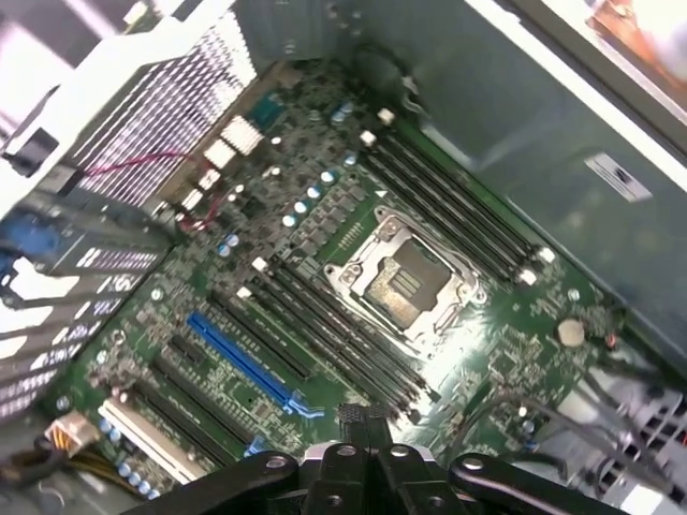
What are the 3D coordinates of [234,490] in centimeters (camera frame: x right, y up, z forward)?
(-2.1, -4.5, 8.2)

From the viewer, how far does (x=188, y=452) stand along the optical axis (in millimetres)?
298

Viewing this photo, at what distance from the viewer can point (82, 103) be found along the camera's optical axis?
0.15 metres

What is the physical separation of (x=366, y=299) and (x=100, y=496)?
0.721 ft

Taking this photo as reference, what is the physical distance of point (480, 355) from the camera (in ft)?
1.00

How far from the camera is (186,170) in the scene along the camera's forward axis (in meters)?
0.28

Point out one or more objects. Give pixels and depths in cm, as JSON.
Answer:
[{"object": "processor socket", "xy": [409, 281], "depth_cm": 30.4}, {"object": "motherboard", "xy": [516, 354], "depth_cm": 30.6}]

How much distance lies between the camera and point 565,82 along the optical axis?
0.16 metres

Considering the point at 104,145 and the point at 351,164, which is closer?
the point at 104,145

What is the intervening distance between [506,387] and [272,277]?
187mm

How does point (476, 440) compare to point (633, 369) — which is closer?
point (476, 440)

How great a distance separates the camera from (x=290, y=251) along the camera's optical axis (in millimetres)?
304

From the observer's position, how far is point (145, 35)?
0.16m

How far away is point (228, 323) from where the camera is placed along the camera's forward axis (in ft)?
0.99

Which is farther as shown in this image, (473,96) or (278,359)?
(278,359)

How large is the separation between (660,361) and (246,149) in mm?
349

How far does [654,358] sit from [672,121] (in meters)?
0.24

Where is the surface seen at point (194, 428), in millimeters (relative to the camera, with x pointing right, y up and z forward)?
(-104, -118, 297)
